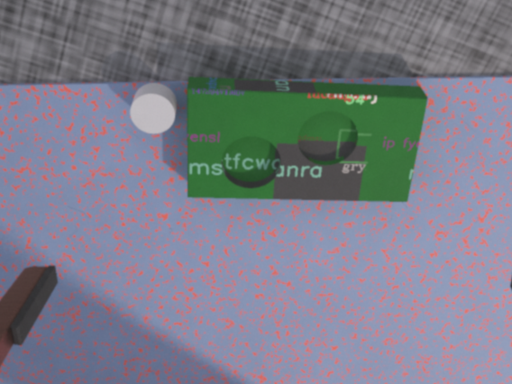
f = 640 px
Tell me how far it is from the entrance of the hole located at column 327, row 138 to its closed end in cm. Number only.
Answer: 0.4
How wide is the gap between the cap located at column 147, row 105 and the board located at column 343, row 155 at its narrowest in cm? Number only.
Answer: 0.6
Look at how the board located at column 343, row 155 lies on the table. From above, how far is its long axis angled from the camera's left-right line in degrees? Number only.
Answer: 3
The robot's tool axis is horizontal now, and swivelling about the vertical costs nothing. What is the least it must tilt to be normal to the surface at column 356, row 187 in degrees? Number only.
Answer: 90
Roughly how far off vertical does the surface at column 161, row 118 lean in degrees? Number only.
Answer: 90
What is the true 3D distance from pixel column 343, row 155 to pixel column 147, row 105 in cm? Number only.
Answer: 9.5
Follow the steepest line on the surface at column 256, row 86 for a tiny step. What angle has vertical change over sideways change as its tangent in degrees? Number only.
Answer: 90
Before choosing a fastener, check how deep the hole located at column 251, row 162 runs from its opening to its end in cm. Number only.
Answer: 0.6
